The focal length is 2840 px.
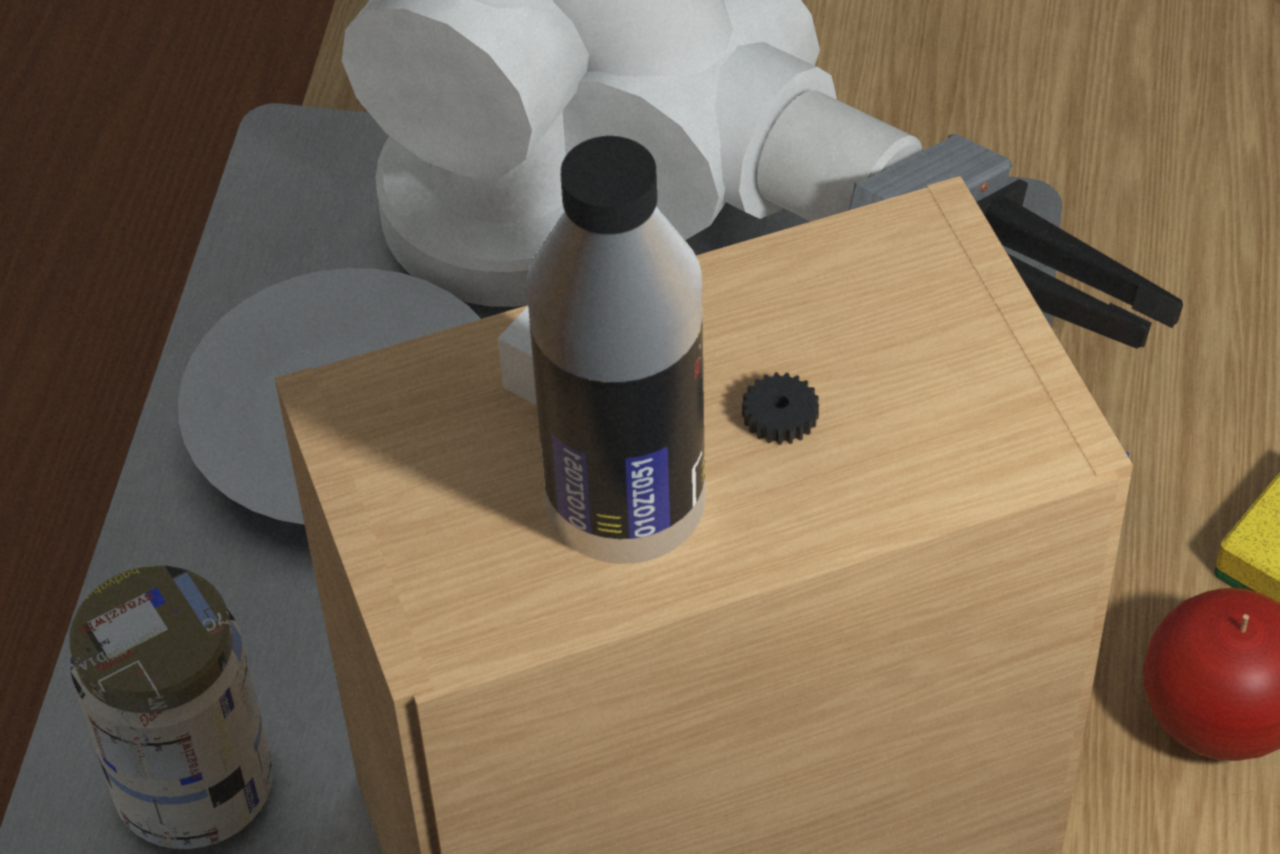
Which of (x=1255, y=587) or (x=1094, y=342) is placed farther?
(x=1094, y=342)

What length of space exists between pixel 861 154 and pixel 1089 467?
370 mm

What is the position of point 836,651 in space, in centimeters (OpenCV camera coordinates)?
(7.2, 8.2, 103.9)

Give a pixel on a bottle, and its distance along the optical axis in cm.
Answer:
[618, 361], 91.1 cm

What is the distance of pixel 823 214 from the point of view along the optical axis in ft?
4.503

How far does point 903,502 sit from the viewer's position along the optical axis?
101.3 centimetres

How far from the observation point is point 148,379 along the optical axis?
100.13 inches

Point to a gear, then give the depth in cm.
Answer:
(780,408), 103.1 cm

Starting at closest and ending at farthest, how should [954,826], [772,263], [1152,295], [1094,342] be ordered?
[772,263] → [954,826] → [1152,295] → [1094,342]

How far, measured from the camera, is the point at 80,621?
1187mm

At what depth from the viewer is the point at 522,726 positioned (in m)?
1.002

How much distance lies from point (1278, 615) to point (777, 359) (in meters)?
0.318

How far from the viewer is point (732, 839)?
112.0 centimetres

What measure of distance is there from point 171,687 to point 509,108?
33.3 cm

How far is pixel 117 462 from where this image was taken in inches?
97.91

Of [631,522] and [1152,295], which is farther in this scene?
[1152,295]

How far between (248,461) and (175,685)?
235mm

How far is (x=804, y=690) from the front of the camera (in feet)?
3.451

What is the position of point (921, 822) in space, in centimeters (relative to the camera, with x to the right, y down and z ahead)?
(11.6, 16.2, 116.6)
